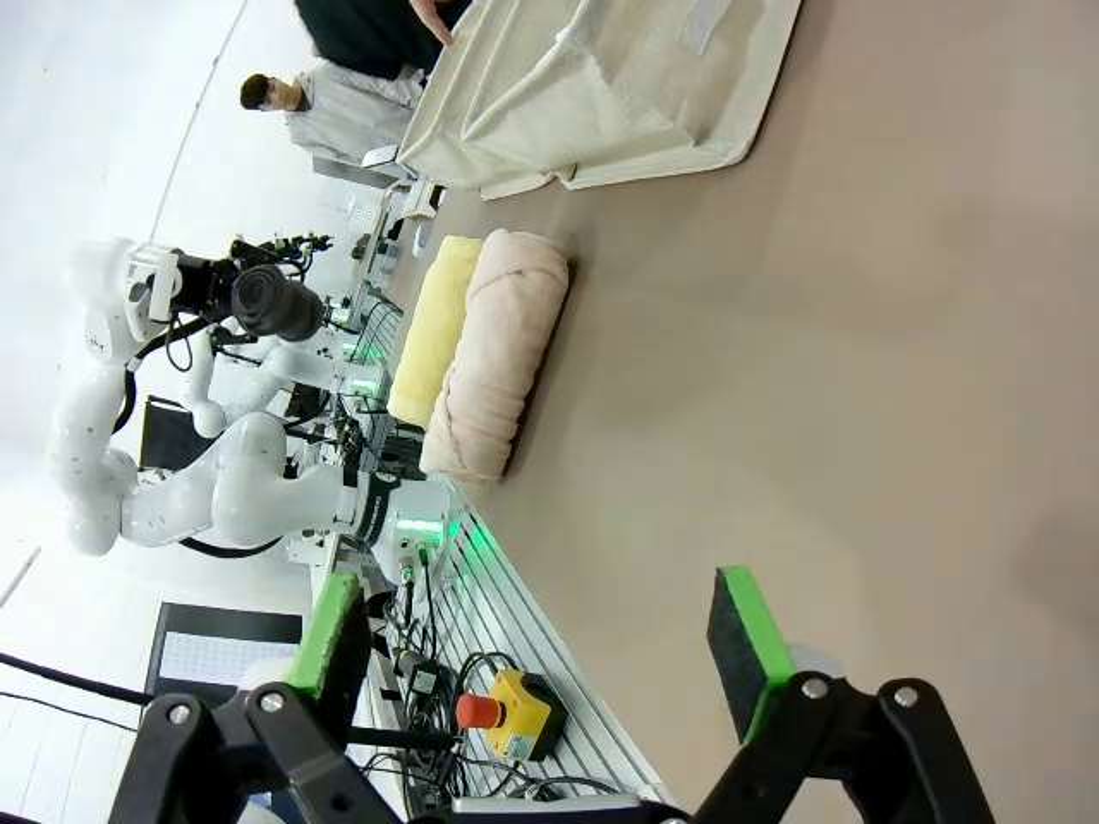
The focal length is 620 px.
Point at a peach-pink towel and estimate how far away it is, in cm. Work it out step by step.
Location: (498, 351)
Opposite edges: (463, 479), (534, 235)
Apparent size = √((534 - 463)² + (479 - 235)²) = 254 px
Real size ≈ 20.9 cm
Distance = focal length · real size / apparent size = 620 · 20.9 / 254 = 51.0 cm
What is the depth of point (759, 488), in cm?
27.4
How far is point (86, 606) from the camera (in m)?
3.17
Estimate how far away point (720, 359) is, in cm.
32.2
